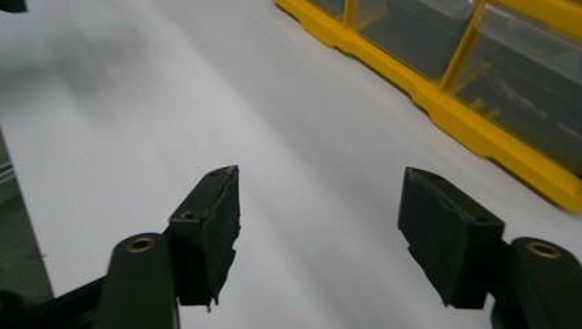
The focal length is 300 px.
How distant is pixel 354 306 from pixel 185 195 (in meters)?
0.157

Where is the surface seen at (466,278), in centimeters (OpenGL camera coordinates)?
(4.1, -2.7, -6.9)

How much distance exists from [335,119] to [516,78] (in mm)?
140

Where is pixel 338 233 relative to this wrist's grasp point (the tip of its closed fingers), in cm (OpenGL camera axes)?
(2.7, -4.5, -11.1)

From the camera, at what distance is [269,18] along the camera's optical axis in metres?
0.383

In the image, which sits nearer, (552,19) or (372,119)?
(552,19)

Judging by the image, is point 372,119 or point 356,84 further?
point 356,84

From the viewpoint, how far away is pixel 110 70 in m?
0.348

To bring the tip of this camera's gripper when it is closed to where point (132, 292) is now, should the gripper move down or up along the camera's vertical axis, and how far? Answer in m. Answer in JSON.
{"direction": "down", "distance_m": 0.017}

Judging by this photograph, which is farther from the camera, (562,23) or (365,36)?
(365,36)

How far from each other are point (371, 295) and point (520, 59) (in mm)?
187

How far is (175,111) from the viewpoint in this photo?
0.304 metres

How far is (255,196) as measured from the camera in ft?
0.805

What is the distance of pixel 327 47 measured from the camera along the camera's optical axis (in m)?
0.343

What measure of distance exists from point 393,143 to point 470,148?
6.3 cm

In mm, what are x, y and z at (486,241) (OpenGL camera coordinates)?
(44, -17, -67)

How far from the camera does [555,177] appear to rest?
0.685ft

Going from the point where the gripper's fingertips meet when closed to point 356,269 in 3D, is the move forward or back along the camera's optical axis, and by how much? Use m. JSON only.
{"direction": "forward", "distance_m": 0.096}

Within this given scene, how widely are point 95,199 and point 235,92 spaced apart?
16.3 cm

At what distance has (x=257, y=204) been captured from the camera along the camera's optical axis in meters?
0.241

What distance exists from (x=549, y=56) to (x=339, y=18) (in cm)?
19.6

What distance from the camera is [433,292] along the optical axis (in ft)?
0.644

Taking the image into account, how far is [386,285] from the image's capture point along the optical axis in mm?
201

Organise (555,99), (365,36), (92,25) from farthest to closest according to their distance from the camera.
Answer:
(92,25), (365,36), (555,99)

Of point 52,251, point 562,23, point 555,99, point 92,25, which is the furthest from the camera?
point 92,25

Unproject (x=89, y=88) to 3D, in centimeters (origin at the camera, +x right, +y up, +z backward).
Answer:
(-22.5, 8.5, -33.3)

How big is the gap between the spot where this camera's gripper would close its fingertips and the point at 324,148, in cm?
15.6
